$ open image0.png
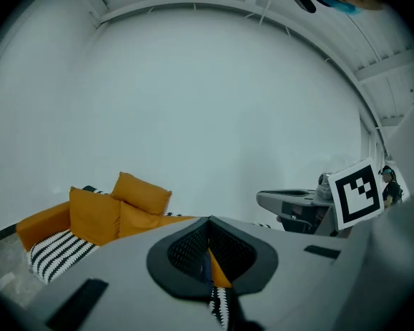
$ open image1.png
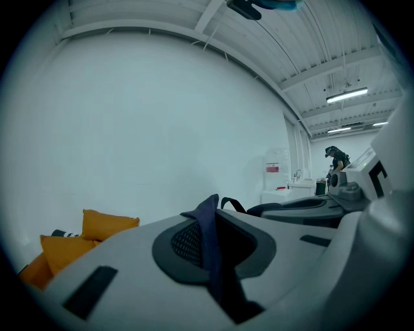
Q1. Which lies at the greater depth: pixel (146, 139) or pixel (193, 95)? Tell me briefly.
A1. That's pixel (193, 95).

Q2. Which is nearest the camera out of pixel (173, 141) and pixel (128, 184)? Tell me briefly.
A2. Pixel (128, 184) is closer to the camera.

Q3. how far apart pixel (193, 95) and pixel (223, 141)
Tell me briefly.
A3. Roughly 19.6 inches in a straight line.

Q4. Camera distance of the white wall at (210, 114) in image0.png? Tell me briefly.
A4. 25.1 inches from the camera.

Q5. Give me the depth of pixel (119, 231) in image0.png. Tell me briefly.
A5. It's 17.0 inches away.

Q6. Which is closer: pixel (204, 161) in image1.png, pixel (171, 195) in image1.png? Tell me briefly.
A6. Going with pixel (171, 195) in image1.png.

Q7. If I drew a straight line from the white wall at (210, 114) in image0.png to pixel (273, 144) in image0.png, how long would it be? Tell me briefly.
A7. It comes to 18.5 inches.

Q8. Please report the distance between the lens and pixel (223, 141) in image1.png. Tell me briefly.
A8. Estimated at 33.7 inches.

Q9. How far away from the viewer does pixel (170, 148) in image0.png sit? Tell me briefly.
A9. Maybe 25.1 inches.

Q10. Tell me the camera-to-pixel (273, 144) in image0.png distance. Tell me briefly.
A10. Roughly 26.4 inches.

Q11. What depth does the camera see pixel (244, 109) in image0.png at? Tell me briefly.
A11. Roughly 25.5 inches from the viewpoint.

